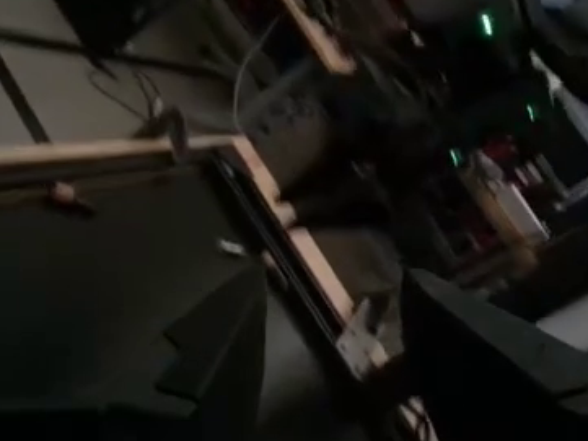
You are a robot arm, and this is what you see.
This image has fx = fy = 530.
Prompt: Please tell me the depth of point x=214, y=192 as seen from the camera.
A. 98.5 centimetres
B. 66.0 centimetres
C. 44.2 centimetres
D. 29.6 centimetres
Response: B

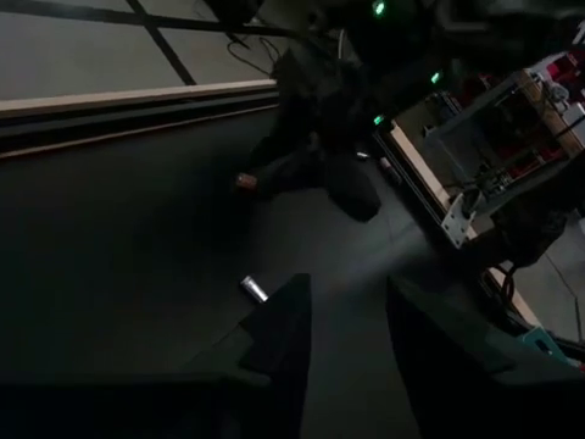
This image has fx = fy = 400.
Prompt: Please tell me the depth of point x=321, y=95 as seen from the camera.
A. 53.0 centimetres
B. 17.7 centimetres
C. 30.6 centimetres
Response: C

